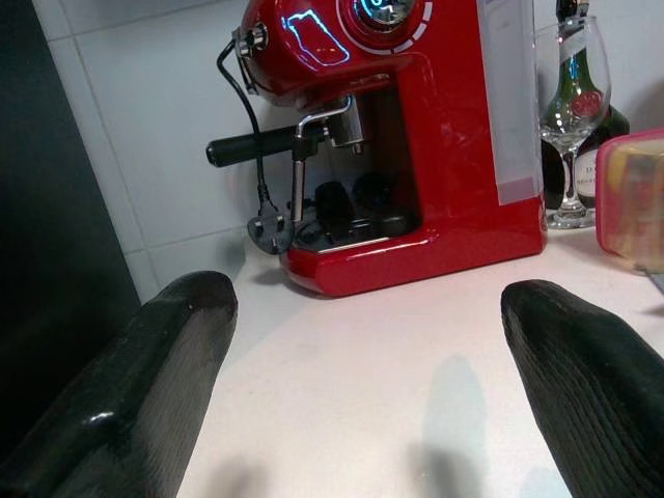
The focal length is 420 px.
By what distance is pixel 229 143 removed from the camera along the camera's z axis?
43.6cm

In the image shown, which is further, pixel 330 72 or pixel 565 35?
pixel 565 35

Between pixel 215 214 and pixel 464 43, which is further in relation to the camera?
pixel 215 214

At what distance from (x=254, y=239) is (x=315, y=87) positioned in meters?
0.154

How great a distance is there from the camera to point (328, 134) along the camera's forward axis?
0.431 metres

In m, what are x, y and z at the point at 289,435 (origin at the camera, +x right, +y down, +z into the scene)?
(-0.022, 0.092, 0.211)

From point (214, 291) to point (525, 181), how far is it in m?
0.347

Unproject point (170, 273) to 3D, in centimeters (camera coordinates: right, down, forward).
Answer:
(-24.0, 3.3, 62.1)

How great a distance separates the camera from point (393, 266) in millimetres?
377

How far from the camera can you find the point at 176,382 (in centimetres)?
7.0

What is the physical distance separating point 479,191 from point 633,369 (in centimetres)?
32.3

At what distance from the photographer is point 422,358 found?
254 millimetres

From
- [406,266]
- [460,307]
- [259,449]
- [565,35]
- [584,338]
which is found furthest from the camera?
[565,35]

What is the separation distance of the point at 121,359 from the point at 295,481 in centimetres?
14.5

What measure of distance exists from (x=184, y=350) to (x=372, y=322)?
0.257 metres

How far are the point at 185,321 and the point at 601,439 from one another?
0.070 metres

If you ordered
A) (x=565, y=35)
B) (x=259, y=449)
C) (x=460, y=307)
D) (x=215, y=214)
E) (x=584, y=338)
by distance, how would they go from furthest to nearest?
(x=215, y=214) > (x=565, y=35) > (x=460, y=307) > (x=259, y=449) > (x=584, y=338)

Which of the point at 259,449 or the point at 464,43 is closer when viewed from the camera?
the point at 259,449

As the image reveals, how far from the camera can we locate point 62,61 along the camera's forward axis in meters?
0.534

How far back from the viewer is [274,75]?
0.361m

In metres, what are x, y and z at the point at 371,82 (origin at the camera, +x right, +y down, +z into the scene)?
(0.032, -0.142, 0.355)

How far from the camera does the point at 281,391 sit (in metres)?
0.251

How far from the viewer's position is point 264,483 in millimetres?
183
